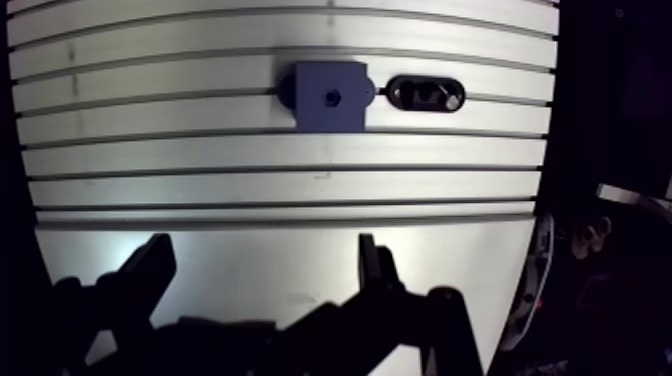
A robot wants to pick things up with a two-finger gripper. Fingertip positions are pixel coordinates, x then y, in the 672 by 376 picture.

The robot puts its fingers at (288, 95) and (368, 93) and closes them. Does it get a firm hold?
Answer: Yes

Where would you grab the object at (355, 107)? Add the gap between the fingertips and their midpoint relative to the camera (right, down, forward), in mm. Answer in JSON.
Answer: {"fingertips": [[288, 95], [368, 94]], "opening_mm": 90, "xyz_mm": [-3, -116, 418]}

